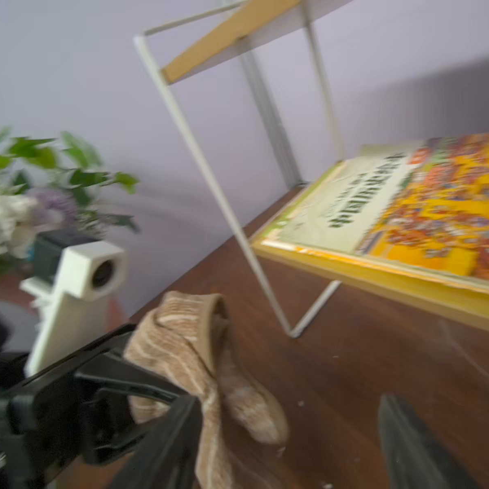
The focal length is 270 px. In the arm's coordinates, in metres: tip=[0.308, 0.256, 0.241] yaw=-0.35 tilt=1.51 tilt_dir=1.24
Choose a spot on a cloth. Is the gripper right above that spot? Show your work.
Cloth: pixel (190, 351)
Spot straight below the gripper: (319, 479)
Gap right in the image ≈ -0.068 m
Gap up in the image ≈ 0.061 m
Image right, in the arm's axes = (cos(yaw), sin(yaw)) = (cos(-0.35), sin(-0.35)) = (0.939, -0.343)
Image up, in the arm's axes = (-sin(yaw), cos(yaw)) = (0.343, 0.939)
Move = gap right * image right + gap up * image up = -0.068 * (0.939, -0.343) + 0.061 * (0.343, 0.939) = (-0.043, 0.081) m
Goal = tip + move = (0.308, 0.256) + (-0.043, 0.081) = (0.265, 0.337) m
Distance to move = sqrt((-0.043)^2 + 0.081^2) = 0.092 m
Lined up (within 0.02 m)? 0.092 >= 0.02, so no
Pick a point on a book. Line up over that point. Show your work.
Book: pixel (471, 202)
Spot straight below the gripper: (319, 479)
Gap right in the image ≈ 0.144 m
Gap up in the image ≈ 0.139 m
Image right, in the arm's axes = (cos(yaw), sin(yaw)) = (cos(-0.35), sin(-0.35)) = (0.939, -0.343)
Image up, in the arm's axes = (-sin(yaw), cos(yaw)) = (0.343, 0.939)
Move = gap right * image right + gap up * image up = 0.144 * (0.939, -0.343) + 0.139 * (0.343, 0.939) = (0.183, 0.081) m
Goal = tip + move = (0.308, 0.256) + (0.183, 0.081) = (0.491, 0.337) m
Distance to move = sqrt(0.183^2 + 0.081^2) = 0.200 m
Lined up to begin with (within 0.02 m)? 0.200 >= 0.02, so no
